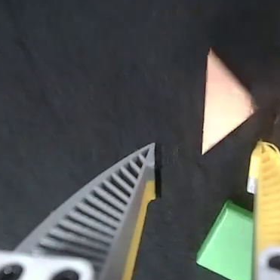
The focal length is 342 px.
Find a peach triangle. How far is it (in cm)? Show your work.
Position in the image: (224, 103)
Opposite edges: (205, 100), (254, 103)
Size in pixels = √((254 - 205)² + (103 - 100)²) = 49 px
True size ≈ 2.2 cm
Distance = focal length × true size / size in pixels = 342 × 2.2 / 49 = 15.4 cm
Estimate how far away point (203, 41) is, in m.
0.16
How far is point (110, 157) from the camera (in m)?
0.17
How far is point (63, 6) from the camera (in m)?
0.16
